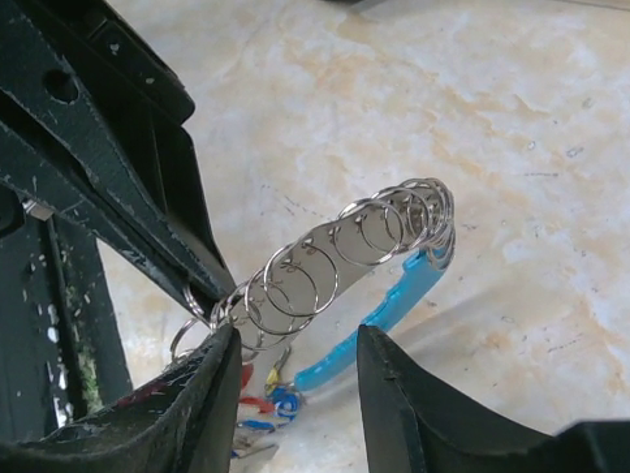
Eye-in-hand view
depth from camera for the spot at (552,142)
32.1cm
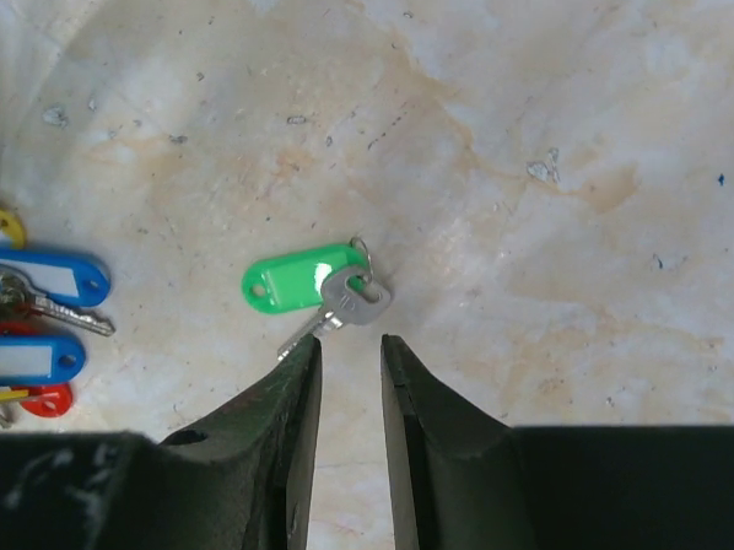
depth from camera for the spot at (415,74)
15.9cm
